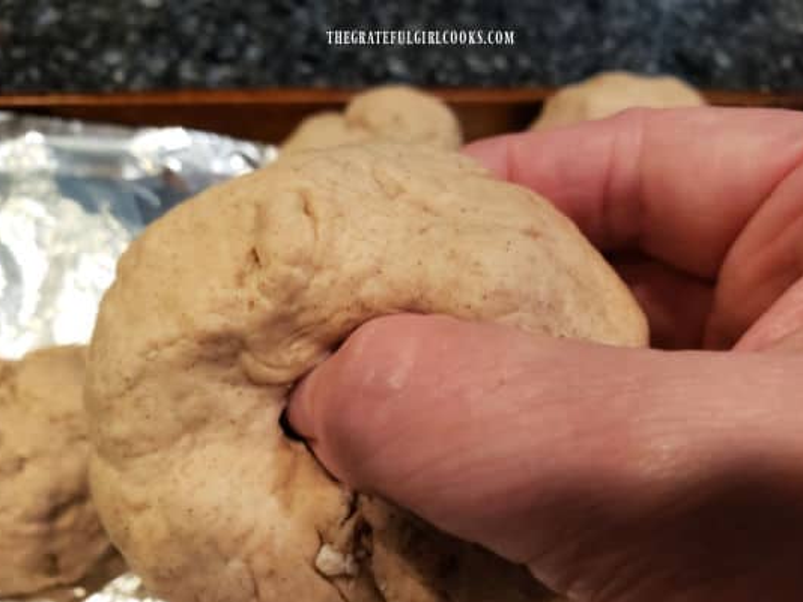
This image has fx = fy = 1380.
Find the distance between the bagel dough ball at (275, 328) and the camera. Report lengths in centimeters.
18.0

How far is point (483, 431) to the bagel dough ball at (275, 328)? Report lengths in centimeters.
3.7

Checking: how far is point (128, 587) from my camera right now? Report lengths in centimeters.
25.1

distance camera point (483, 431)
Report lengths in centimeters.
15.7

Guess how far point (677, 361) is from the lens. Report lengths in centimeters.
15.8

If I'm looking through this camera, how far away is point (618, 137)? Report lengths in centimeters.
22.6

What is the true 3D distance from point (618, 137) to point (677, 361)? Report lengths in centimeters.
7.7

